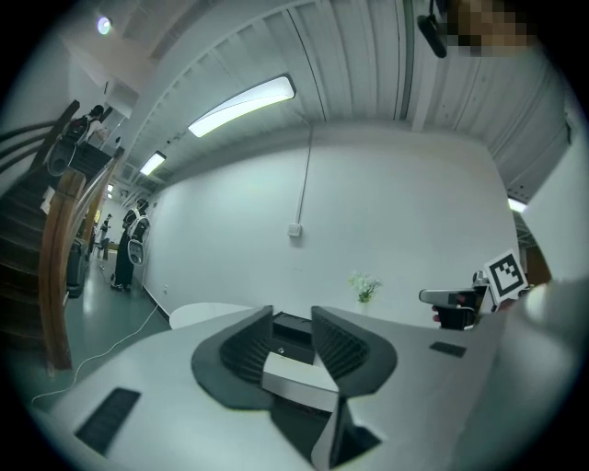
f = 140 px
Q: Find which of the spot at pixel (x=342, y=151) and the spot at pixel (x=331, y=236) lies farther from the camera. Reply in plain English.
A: Of the spot at pixel (x=342, y=151) and the spot at pixel (x=331, y=236), the more remote from the camera is the spot at pixel (x=342, y=151).
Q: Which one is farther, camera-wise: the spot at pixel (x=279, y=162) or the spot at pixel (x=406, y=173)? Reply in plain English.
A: Between the spot at pixel (x=279, y=162) and the spot at pixel (x=406, y=173), the object deeper in the scene is the spot at pixel (x=279, y=162).
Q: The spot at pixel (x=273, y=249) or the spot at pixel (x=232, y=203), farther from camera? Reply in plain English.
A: Between the spot at pixel (x=273, y=249) and the spot at pixel (x=232, y=203), the greater distance from the camera belongs to the spot at pixel (x=232, y=203).
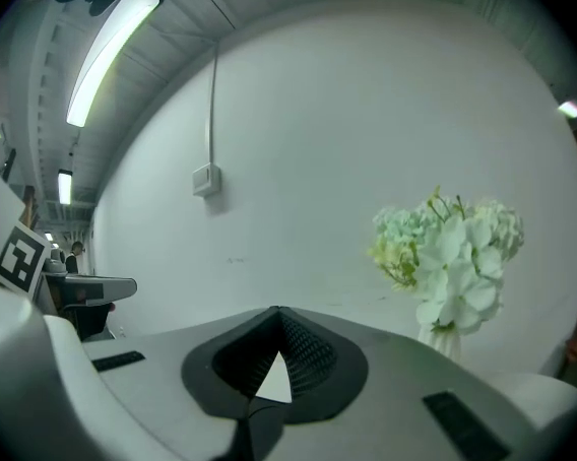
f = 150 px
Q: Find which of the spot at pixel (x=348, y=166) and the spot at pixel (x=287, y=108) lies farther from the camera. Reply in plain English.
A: Of the spot at pixel (x=348, y=166) and the spot at pixel (x=287, y=108), the more remote from the camera is the spot at pixel (x=287, y=108).
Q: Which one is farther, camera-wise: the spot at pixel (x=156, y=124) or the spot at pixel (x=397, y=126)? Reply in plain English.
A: Between the spot at pixel (x=156, y=124) and the spot at pixel (x=397, y=126), the object deeper in the scene is the spot at pixel (x=156, y=124).
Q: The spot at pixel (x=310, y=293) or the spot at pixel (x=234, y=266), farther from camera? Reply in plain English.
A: Between the spot at pixel (x=310, y=293) and the spot at pixel (x=234, y=266), the greater distance from the camera belongs to the spot at pixel (x=234, y=266).
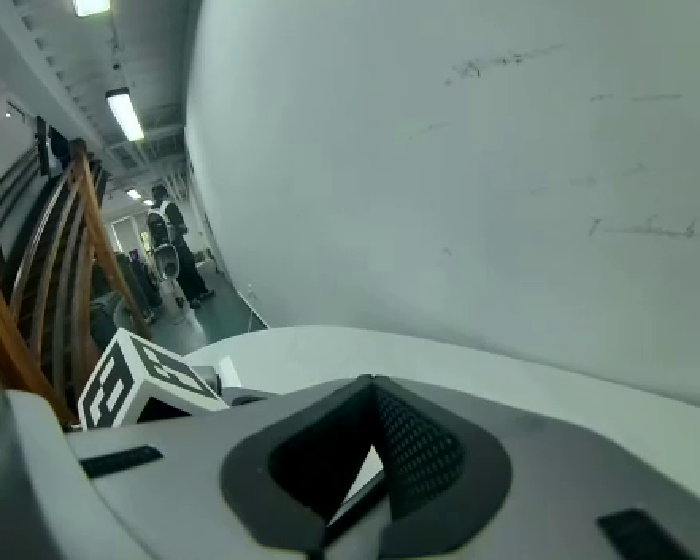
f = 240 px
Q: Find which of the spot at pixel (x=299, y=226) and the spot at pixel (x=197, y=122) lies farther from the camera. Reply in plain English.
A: Of the spot at pixel (x=299, y=226) and the spot at pixel (x=197, y=122), the more remote from the camera is the spot at pixel (x=197, y=122).
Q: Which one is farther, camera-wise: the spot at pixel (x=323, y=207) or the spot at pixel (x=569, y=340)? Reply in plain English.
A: Between the spot at pixel (x=323, y=207) and the spot at pixel (x=569, y=340), the object deeper in the scene is the spot at pixel (x=323, y=207).
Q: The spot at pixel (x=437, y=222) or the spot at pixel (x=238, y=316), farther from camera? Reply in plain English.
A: Between the spot at pixel (x=437, y=222) and the spot at pixel (x=238, y=316), the greater distance from the camera belongs to the spot at pixel (x=238, y=316).
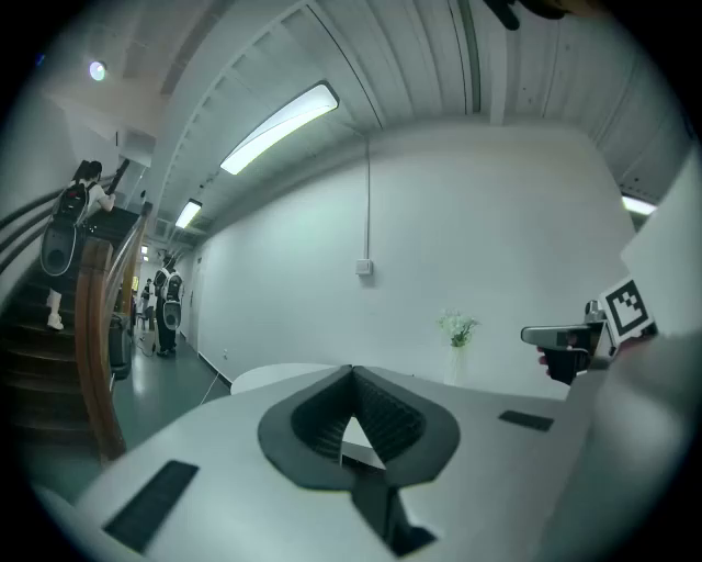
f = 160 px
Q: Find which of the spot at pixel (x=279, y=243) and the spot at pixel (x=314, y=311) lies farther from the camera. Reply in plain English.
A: Of the spot at pixel (x=279, y=243) and the spot at pixel (x=314, y=311), the more remote from the camera is the spot at pixel (x=279, y=243).
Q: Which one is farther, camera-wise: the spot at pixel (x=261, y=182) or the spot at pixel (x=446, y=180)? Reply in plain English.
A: Between the spot at pixel (x=261, y=182) and the spot at pixel (x=446, y=180), the object deeper in the scene is the spot at pixel (x=261, y=182).
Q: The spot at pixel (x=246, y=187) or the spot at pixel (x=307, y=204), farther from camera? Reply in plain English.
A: Between the spot at pixel (x=246, y=187) and the spot at pixel (x=307, y=204), the greater distance from the camera belongs to the spot at pixel (x=246, y=187).
